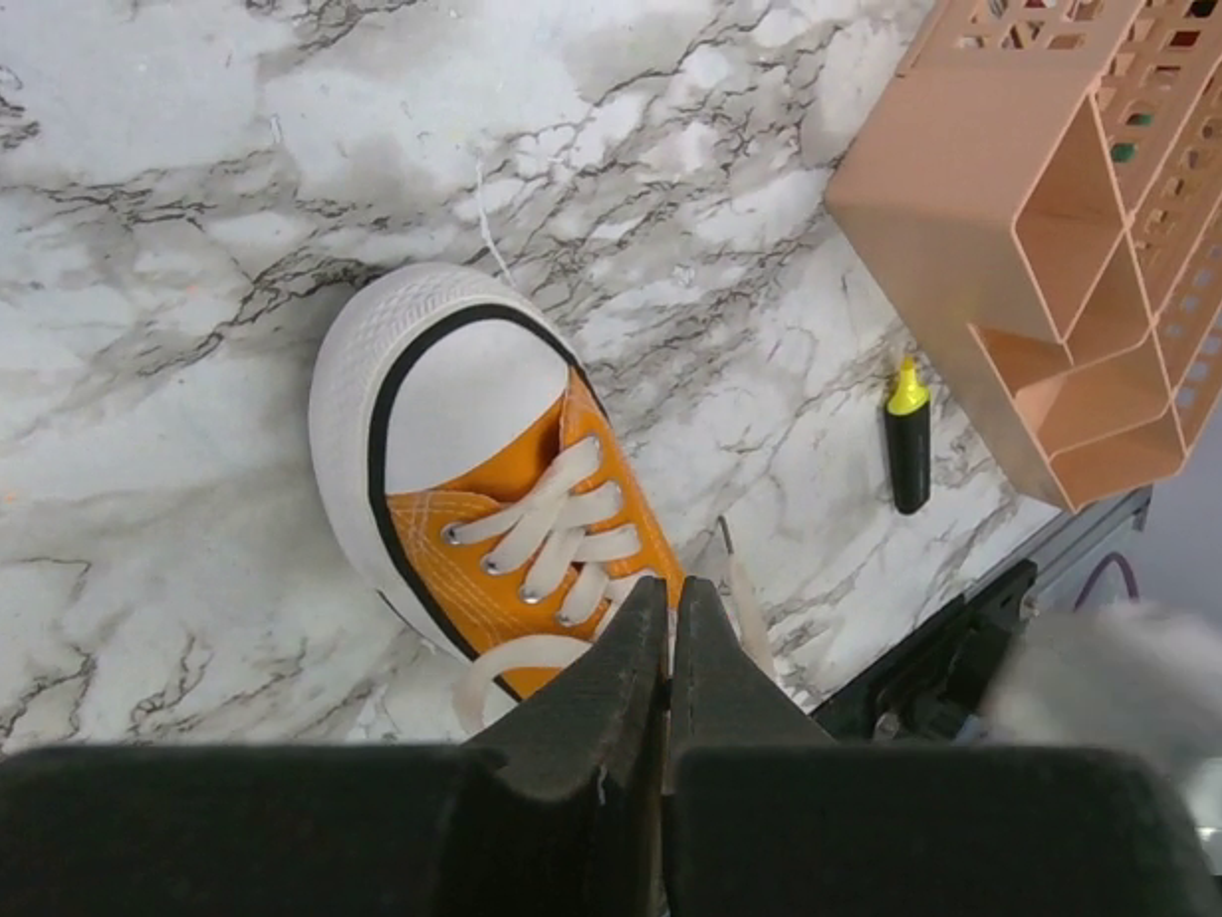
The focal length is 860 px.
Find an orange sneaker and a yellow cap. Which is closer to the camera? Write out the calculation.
Orange sneaker: pixel (502, 540), depth ≈ 25.0 cm
Yellow cap: pixel (911, 395), depth ≈ 43.7 cm
Compare the depths: 25.0 < 43.7
Closer to the camera: orange sneaker
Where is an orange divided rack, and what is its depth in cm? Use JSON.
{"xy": [1145, 173], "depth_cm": 37.5}
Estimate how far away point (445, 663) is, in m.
0.31
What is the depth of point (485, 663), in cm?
27.6
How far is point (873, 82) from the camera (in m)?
0.36
